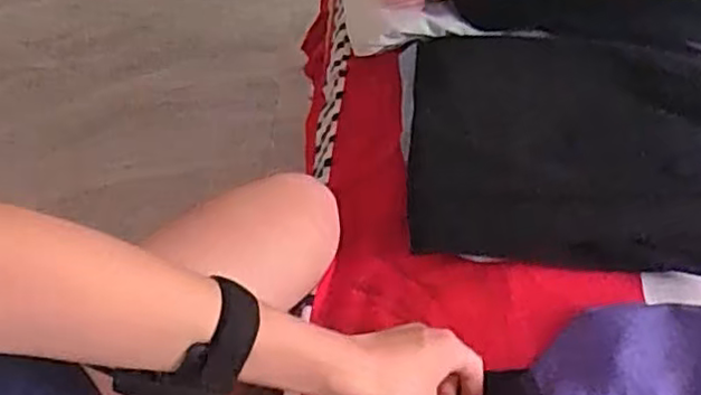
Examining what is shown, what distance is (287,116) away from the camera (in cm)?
138.1

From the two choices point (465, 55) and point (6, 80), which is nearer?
point (465, 55)

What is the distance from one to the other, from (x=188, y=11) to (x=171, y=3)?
65 mm

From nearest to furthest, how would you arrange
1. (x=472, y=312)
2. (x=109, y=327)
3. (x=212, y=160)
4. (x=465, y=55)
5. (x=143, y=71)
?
(x=109, y=327) < (x=472, y=312) < (x=465, y=55) < (x=212, y=160) < (x=143, y=71)

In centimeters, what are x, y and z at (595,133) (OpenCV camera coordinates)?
(21.6, -5.6, 65.2)

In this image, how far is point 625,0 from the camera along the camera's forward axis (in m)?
0.74

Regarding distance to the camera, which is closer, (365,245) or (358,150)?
(365,245)

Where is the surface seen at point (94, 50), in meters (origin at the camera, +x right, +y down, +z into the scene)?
(-0.554, -0.317, 1.575)

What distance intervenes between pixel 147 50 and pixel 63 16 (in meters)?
0.28

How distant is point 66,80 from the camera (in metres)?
1.52

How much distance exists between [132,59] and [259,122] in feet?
1.20

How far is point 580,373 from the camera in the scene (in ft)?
1.85

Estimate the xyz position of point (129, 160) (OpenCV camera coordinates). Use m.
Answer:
(-0.421, -0.070, 1.396)

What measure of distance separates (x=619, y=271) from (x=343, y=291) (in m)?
0.24

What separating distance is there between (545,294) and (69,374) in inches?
15.19

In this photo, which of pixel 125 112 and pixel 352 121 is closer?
pixel 352 121

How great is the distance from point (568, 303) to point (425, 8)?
33.6 centimetres

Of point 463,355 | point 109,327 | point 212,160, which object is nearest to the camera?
point 109,327

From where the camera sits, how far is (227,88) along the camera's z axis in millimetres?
1448

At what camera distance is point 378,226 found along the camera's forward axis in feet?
2.21

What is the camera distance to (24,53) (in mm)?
1552

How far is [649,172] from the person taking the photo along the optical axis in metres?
0.63

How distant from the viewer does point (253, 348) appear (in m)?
0.44
